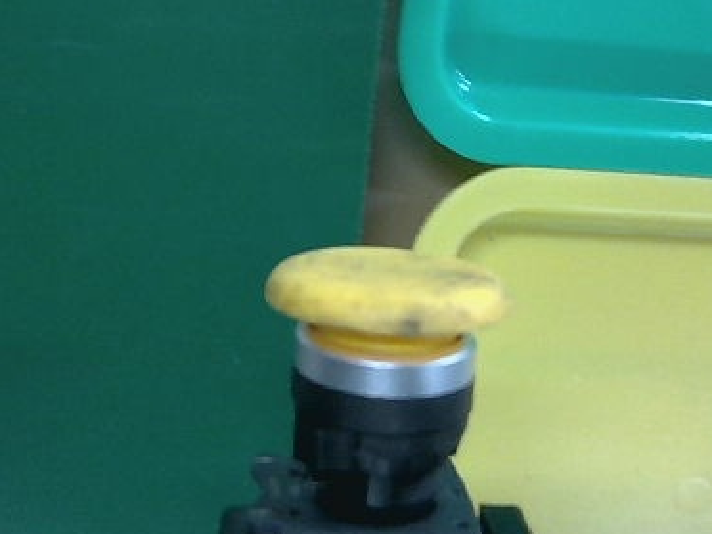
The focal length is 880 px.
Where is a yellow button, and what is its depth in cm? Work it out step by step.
Pixel: (385, 291)
Endpoints: (267, 282), (505, 303)
Size in pixels = sqrt((505 - 267)^2 + (303 - 282)^2) = 239 px
True size ≈ 4.1 cm
Distance = focal length * true size / size in pixels = 880 * 4.1 / 239 = 15.1 cm
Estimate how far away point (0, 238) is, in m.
0.226
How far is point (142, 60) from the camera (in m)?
0.221
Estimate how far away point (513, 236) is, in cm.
31.9
